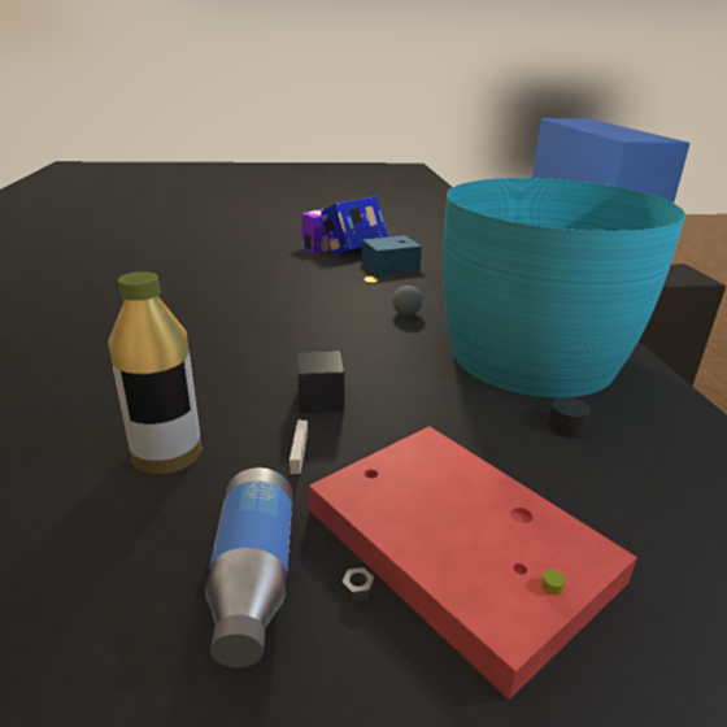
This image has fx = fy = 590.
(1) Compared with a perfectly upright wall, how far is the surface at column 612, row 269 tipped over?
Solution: 2°
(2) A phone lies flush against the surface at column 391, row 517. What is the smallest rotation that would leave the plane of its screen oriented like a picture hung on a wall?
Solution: 90°
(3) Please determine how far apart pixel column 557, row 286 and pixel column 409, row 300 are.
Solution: 0.274 m
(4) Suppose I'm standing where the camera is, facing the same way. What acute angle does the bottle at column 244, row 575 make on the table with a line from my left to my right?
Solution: 87°
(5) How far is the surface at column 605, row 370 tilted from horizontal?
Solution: 75°
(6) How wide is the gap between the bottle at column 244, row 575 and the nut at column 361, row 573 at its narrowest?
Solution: 0.039 m
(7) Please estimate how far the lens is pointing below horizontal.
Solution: 28°
